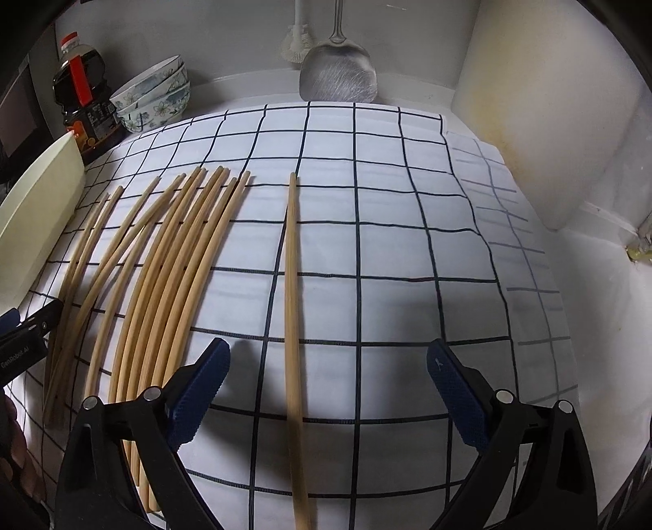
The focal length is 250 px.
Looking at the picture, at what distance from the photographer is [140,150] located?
8.41 inches

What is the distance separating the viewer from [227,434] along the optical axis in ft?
0.315

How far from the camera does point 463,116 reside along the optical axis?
0.917 feet

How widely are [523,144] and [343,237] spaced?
0.780ft

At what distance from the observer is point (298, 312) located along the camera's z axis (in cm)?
13.0

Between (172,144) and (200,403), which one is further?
(172,144)

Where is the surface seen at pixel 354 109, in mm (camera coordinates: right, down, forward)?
(27, -173, 215)

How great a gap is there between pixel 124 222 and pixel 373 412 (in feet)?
0.758

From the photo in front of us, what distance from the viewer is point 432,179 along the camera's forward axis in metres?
0.190

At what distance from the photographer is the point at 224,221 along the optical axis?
0.156 meters

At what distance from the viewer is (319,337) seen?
0.124 meters

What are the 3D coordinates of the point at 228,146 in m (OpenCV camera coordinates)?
(-0.097, -0.129, 0.208)

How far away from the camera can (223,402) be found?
10.5 centimetres

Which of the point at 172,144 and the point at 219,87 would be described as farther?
the point at 219,87

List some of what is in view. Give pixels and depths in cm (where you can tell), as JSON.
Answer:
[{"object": "cream cutting board", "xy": [542, 114]}, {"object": "white brush", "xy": [297, 36]}, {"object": "single chopstick", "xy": [294, 326], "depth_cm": 12.5}, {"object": "metal spatula", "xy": [338, 77], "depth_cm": 22.0}]

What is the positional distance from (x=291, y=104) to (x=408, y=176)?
14.8 cm

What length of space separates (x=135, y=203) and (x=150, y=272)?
0.099 meters

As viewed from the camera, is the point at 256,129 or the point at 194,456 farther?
the point at 256,129
